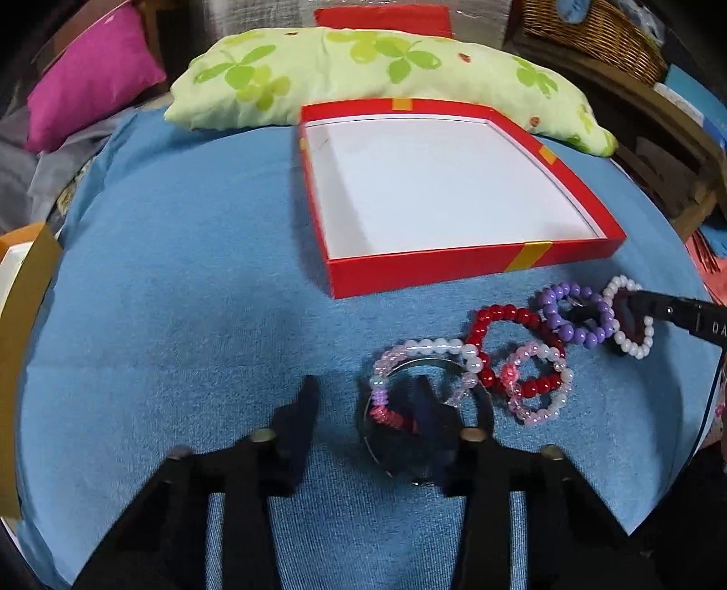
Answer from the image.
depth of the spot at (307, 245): 7.0 inches
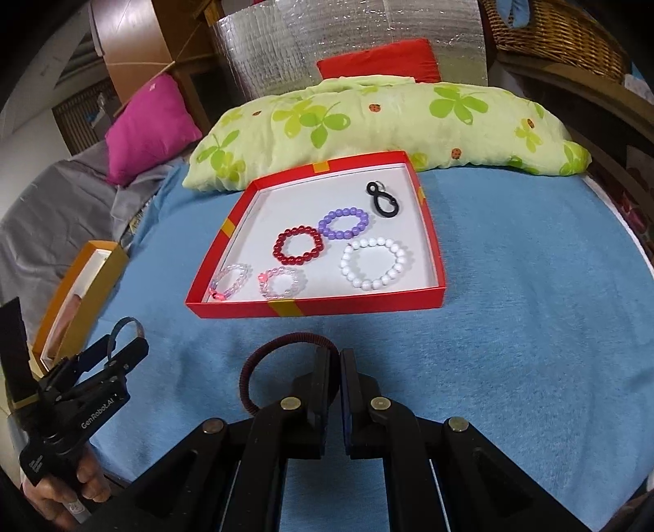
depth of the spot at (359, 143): 13.9 inches
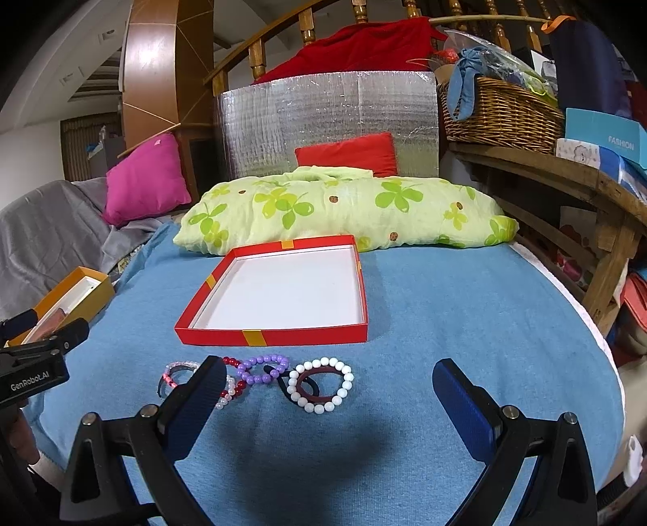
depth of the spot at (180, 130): 30.0 inches
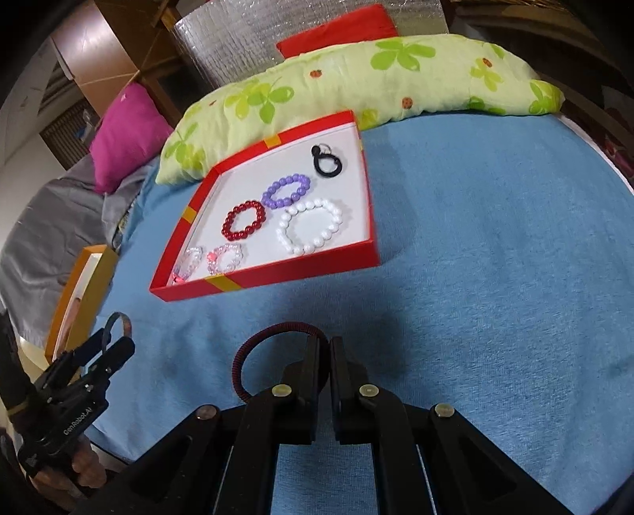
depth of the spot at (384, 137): 11.1 inches
